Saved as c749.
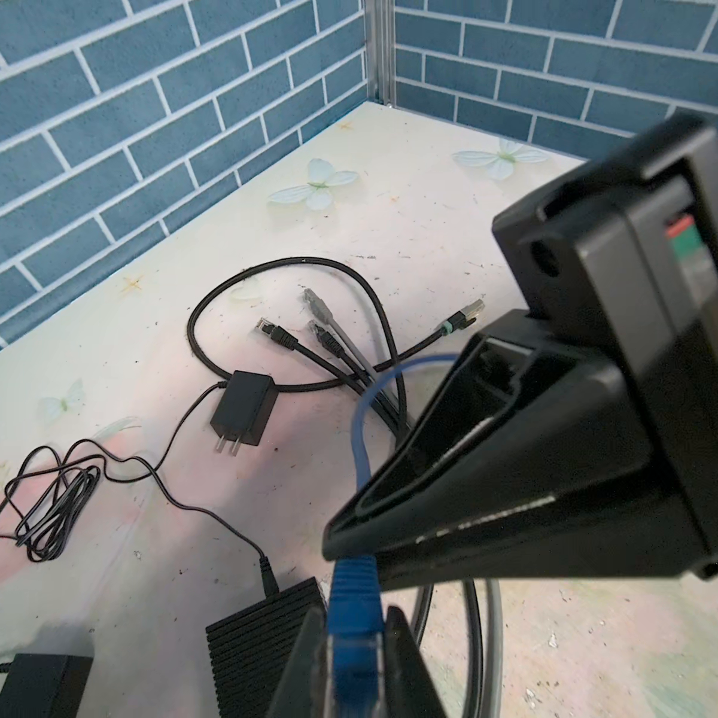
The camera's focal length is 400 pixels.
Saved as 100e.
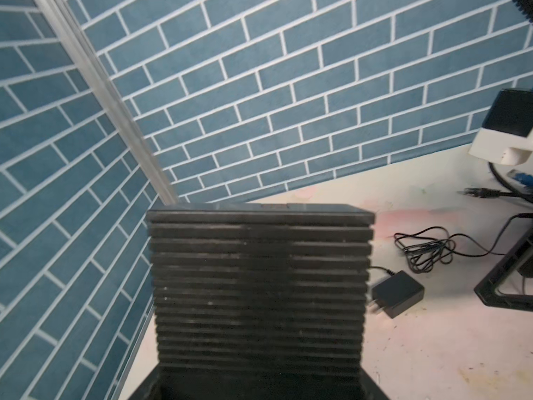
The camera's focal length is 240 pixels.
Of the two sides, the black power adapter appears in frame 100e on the right.
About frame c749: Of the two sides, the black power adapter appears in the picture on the left.
